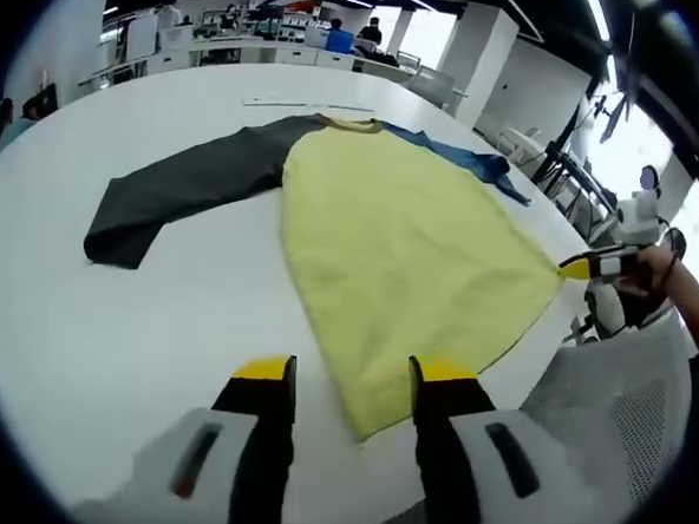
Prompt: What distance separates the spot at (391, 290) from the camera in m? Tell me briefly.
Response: I'd say 0.193m.

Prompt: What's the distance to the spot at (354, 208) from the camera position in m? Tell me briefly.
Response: Its depth is about 0.242m.

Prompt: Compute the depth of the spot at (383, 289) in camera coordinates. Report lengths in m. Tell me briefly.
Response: I'd estimate 0.191m.

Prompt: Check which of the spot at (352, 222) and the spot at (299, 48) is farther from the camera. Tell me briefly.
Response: The spot at (299, 48) is further.

